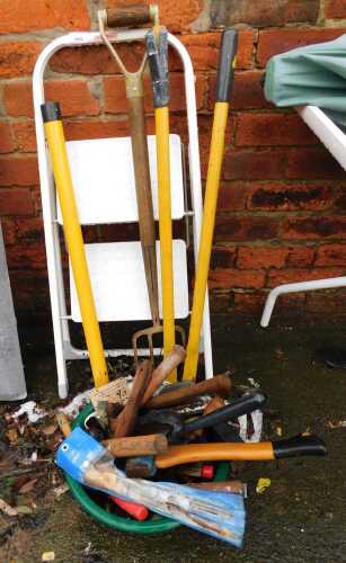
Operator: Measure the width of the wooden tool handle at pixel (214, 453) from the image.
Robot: 0.03 m
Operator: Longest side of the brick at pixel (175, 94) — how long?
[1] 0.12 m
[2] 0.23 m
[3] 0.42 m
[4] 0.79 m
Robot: 2
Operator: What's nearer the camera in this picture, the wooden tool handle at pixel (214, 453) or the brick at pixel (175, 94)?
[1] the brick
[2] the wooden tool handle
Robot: 2
